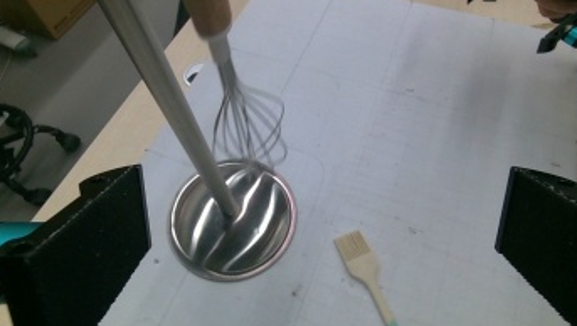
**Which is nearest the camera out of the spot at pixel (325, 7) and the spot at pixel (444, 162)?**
Pretty sure it's the spot at pixel (444, 162).

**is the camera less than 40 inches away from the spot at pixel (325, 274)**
yes

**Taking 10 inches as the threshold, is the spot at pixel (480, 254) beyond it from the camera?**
yes

